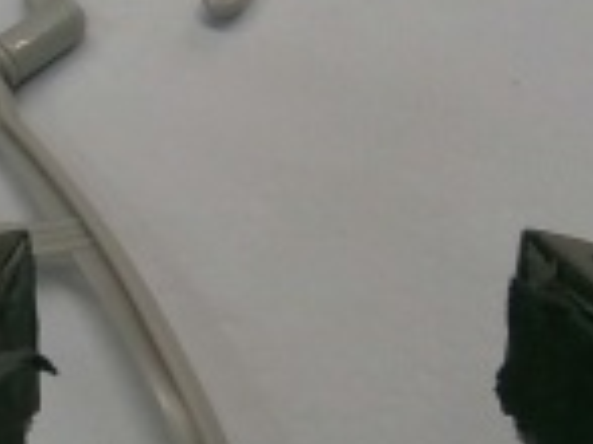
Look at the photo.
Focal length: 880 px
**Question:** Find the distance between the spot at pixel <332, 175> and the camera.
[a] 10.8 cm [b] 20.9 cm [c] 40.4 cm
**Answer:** [b]

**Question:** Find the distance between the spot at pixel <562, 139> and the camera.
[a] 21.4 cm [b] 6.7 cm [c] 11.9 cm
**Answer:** [a]

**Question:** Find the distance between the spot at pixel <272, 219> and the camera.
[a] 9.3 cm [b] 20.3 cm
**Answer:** [b]

